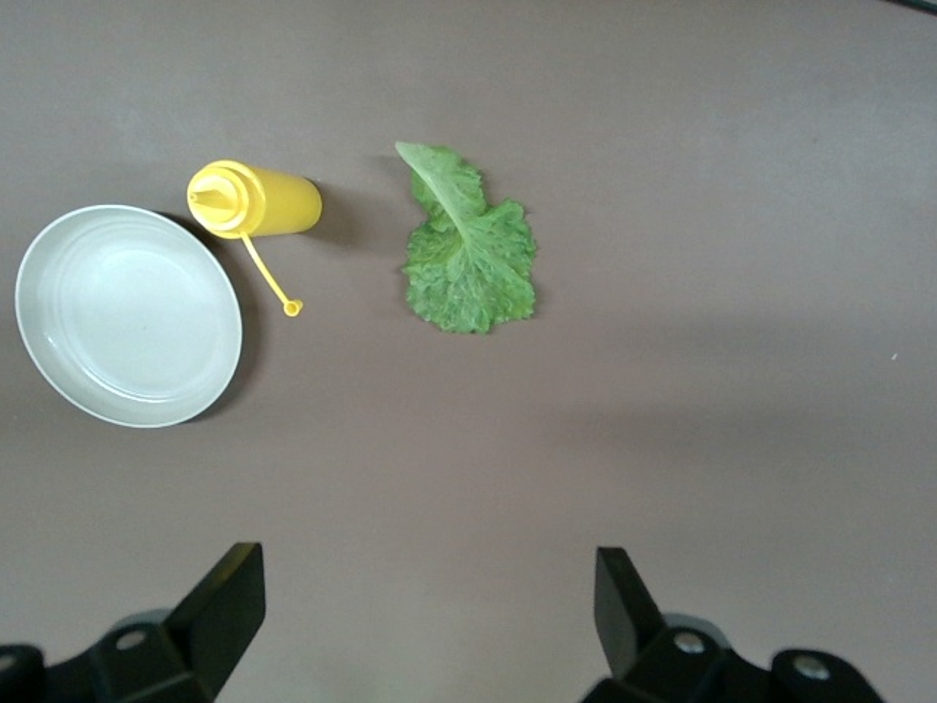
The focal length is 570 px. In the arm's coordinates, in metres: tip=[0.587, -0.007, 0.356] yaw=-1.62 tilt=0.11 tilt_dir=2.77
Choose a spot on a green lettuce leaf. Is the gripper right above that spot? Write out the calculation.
Green lettuce leaf: pixel (470, 255)
Spot straight below the gripper: (469, 335)
Gap right in the image ≈ 0.003 m
Gap up in the image ≈ 0.071 m
Image right, in the arm's axes = (cos(yaw), sin(yaw)) = (cos(-1.62), sin(-1.62)) = (-0.049, -0.999)
Image up, in the arm's axes = (-sin(yaw), cos(yaw)) = (0.999, -0.049)
Move = gap right · image right + gap up · image up = 0.003 · (-0.049, -0.999) + 0.071 · (0.999, -0.049) = (0.071, -0.006) m
New position = tip + move = (0.587, -0.007) + (0.071, -0.006) = (0.658, -0.013) m
Distance to move = √(0.071² + (-0.006)²) = 0.071 m
Lined up (within 0.02 m)? 0.071 ≥ 0.02, so no
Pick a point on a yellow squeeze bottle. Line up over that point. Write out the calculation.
Yellow squeeze bottle: pixel (242, 201)
Spot straight below the gripper: (469, 335)
Gap right in the image ≈ -0.132 m
Gap up in the image ≈ 0.113 m
Image right, in the arm's axes = (cos(yaw), sin(yaw)) = (cos(-1.62), sin(-1.62)) = (-0.049, -0.999)
Image up, in the arm's axes = (-sin(yaw), cos(yaw)) = (0.999, -0.049)
Move = gap right · image right + gap up · image up = -0.132 · (-0.049, -0.999) + 0.113 · (0.999, -0.049) = (0.119, 0.126) m
New position = tip + move = (0.587, -0.007) + (0.119, 0.126) = (0.706, 0.119) m
Distance to move = √(0.119² + 0.126²) = 0.173 m
Already lined up (within 0.02 m)? 0.173 ≥ 0.02, so no
